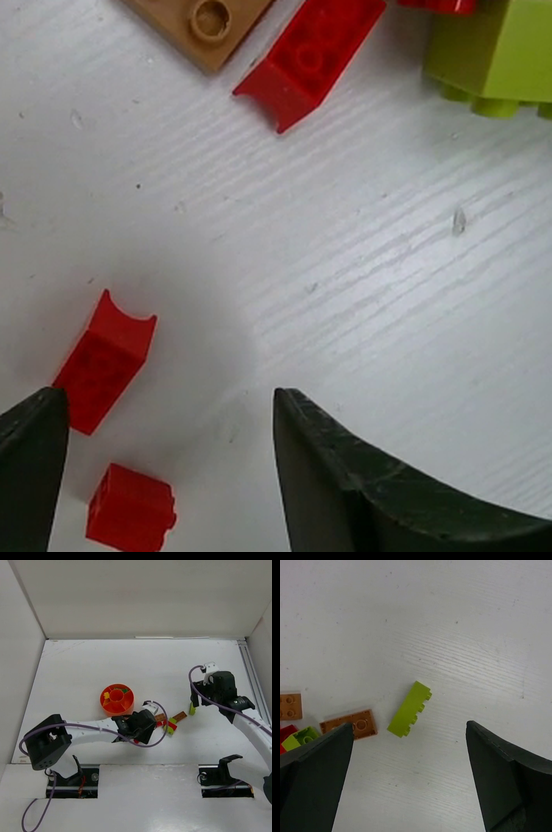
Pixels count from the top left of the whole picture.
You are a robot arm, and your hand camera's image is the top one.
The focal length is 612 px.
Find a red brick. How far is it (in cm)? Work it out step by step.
Pixel: (311, 66)
Edges: (285, 27), (342, 71)
Size in pixels = sqrt((342 - 285)**2 + (71 - 27)**2) = 72 px
Actual size ~ 1.6 cm
Depth = focal length * actual size / size in pixels = 612 * 1.6 / 72 = 13.6 cm
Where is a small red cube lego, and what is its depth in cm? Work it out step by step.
Pixel: (131, 510)
Edges: (118, 549), (146, 477)
Size in pixels = sqrt((146 - 118)**2 + (549 - 477)**2) = 77 px
Actual size ~ 2.1 cm
Depth = focal length * actual size / size in pixels = 612 * 2.1 / 77 = 16.7 cm
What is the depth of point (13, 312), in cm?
15.9
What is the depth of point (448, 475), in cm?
18.5
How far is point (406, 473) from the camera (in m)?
0.090
